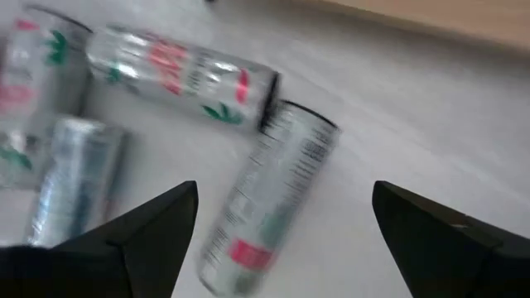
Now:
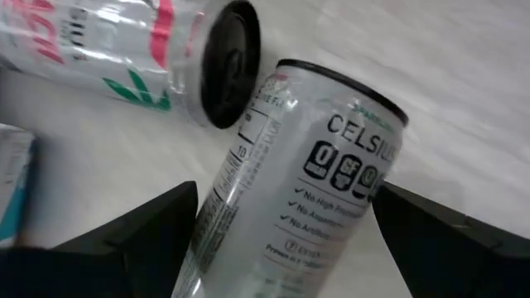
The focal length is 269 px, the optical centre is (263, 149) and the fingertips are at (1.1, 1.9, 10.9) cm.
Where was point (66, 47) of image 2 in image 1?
[186, 88]
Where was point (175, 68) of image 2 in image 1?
[248, 105]
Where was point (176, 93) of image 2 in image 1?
[246, 117]
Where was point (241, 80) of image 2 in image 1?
[269, 109]
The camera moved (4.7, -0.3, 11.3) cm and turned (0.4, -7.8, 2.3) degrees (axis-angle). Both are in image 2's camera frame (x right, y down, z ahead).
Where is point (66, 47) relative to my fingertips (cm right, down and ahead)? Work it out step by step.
Same point in image 1: (186, 88)
Lens distortion: small
With the camera's turn undone = (186, 88) rotated by (-0.4, 7.8, -2.3) degrees = (222, 94)
Shift in x = 222 - 66 = 156 px
Pixels from centre = 222 - 263 = -41 px
Depth = (focal length · move right - pixels from centre · move ahead) / shift = (269 · 4.7 - (-41) · 11.3) / 156 = (1264.3 - (-463.3)) / 156 = 1727.6 / 156 = 11.1 cm
Right of the camera = (x - centre x) · depth / focal length = (66 - 263) · 11.1 / 269 = -8.1 cm
Down from the camera = (y - centre y) · depth / focal length = (47 - 149) · 11.1 / 269 = -4.2 cm
Offset = (right, down, depth) - fingertips = (-8.1, -4.2, 11.1) - (1.1, 1.9, 10.9) = (-9.2, -6.1, 0.2) cm
Would the fingertips close on that exact spot? no
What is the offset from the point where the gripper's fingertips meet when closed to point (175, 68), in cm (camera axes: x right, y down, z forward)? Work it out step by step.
Same point in image 1: (248, 105)
Lens distortion: small
With the camera's turn undone = (248, 105) rotated by (-0.4, 7.8, -2.3) degrees = (283, 107)
Shift in x = 283 - 175 = 108 px
Pixels from centre = 283 - 263 = 20 px
Depth = (focal length · move right - pixels from centre · move ahead) / shift = (269 · 4.7 - 20 · 11.3) / 108 = (1264.3 - 226) / 108 = 1038.3 / 108 = 9.6 cm
Right of the camera = (x - centre x) · depth / focal length = (175 - 263) · 9.6 / 269 = -3.1 cm
Down from the camera = (y - centre y) · depth / focal length = (68 - 149) · 9.6 / 269 = -2.9 cm
Offset = (right, down, depth) - fingertips = (-3.1, -2.9, 9.6) - (1.1, 1.9, 10.9) = (-4.2, -4.8, -1.3) cm
Would the fingertips close on that exact spot? no
